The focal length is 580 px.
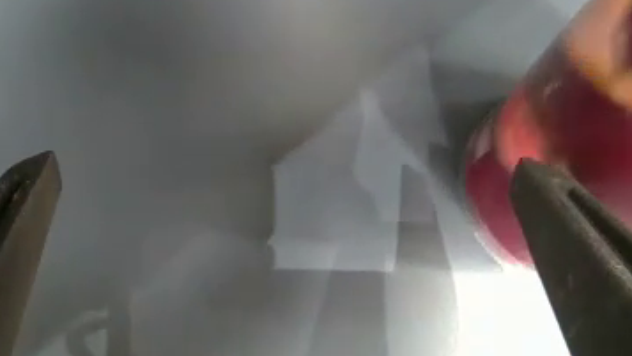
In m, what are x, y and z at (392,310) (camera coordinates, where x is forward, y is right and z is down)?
(0.170, 0.022, 0.039)

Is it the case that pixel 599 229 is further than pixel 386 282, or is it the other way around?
pixel 386 282

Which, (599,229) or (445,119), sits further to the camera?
(445,119)

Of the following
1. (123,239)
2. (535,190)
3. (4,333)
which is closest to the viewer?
(4,333)

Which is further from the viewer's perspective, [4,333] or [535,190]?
[535,190]

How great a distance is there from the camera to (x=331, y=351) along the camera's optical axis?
0.160 m

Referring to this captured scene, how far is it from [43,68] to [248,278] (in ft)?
0.322

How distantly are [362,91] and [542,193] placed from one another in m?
0.079

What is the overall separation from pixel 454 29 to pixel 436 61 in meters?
0.014

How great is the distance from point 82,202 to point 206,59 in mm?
61

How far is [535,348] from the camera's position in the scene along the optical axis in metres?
0.166

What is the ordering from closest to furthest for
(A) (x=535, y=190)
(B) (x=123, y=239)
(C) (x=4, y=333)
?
(C) (x=4, y=333), (A) (x=535, y=190), (B) (x=123, y=239)

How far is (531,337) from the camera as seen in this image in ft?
0.550

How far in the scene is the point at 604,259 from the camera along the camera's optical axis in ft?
0.325

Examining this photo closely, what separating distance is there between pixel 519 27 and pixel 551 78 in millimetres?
79

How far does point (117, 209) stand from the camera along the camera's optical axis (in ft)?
0.551

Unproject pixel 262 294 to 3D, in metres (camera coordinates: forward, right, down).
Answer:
(0.162, -0.015, 0.033)

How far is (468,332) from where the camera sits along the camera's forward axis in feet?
0.562

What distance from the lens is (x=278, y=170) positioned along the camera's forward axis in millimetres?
174

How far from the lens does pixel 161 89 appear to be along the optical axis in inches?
7.16

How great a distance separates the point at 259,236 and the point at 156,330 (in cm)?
4.0

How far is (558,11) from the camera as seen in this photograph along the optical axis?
20.1cm

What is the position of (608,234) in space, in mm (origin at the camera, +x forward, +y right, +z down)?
(107, 50, 10)
